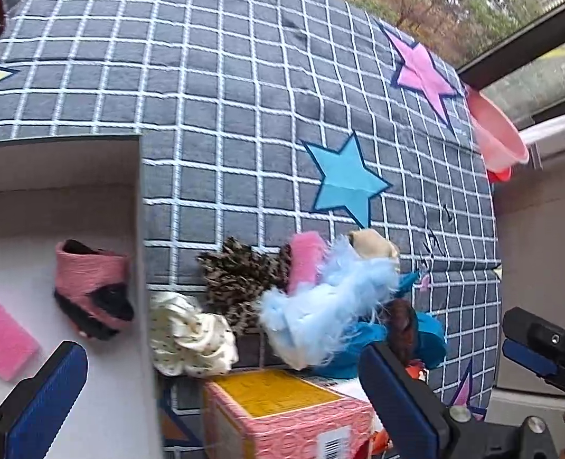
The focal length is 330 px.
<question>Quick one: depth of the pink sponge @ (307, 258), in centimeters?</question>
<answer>Approximately 28.9 cm.</answer>
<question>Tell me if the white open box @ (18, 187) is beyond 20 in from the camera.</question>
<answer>Nope.</answer>
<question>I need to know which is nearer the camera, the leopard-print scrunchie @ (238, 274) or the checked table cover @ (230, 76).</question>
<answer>The leopard-print scrunchie.</answer>
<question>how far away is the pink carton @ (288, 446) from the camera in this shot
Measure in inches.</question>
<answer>Approximately 5.6 in.</answer>
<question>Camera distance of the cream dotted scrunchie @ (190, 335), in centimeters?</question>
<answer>Approximately 21.8 cm.</answer>
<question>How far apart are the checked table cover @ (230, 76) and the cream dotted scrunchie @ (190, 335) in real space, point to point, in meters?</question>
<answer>Approximately 0.280 m.</answer>
